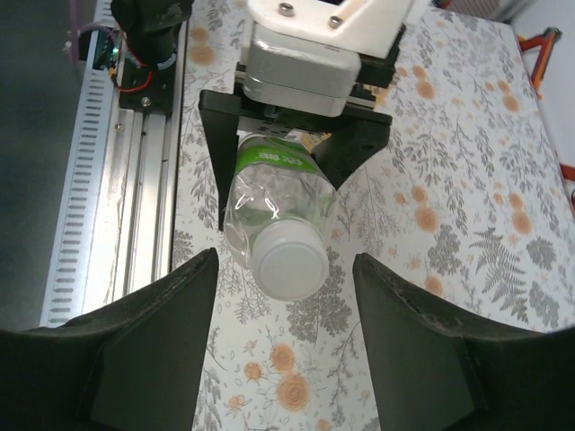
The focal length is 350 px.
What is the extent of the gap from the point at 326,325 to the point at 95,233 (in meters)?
0.308

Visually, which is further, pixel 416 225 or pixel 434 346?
pixel 416 225

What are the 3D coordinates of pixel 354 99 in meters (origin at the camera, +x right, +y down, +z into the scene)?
(0.036, -0.064, 0.196)

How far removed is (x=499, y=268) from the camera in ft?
1.855

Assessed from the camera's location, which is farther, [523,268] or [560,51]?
[560,51]

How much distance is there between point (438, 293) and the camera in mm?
520

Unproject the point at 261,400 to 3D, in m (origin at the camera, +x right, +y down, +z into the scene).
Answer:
(-0.032, 0.218, 0.409)

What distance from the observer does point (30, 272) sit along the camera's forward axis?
39.1 cm

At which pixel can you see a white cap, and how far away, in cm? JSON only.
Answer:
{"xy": [289, 259], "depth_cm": 14.4}

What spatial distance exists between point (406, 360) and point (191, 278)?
6.6 centimetres

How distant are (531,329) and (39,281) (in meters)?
0.680

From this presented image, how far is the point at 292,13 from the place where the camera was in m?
0.131

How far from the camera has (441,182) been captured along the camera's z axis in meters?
0.592

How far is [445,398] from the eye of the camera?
0.065m

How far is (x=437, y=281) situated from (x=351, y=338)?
6.55 inches

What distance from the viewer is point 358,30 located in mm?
128

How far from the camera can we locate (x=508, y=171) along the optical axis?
0.644m
